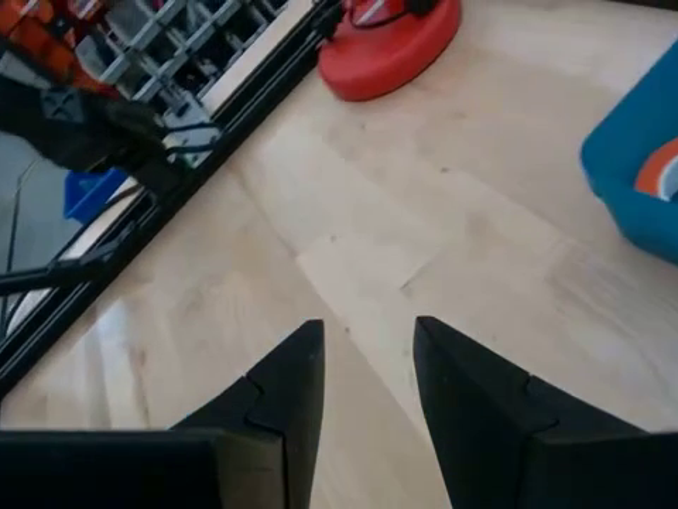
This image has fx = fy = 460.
* **range to the spot at (31,252):** 299.1 centimeters
* **the spot at (622,358) depth from viewpoint:** 22.5 centimeters
* **the spot at (622,358) to the spot at (325,457) dist:** 17.5 centimeters
* **est. distance the spot at (127,150) to the spot at (7,188):** 421.6 centimeters
* **nearer item, the spot at (7,188) vs the spot at (653,239):** the spot at (653,239)
* **est. distance the spot at (653,239) to the spot at (31,252):** 354.9 centimeters
* **proximity winner the spot at (127,150) vs the spot at (103,242):** the spot at (127,150)
* **the spot at (325,457) camera range:** 28.5 centimeters
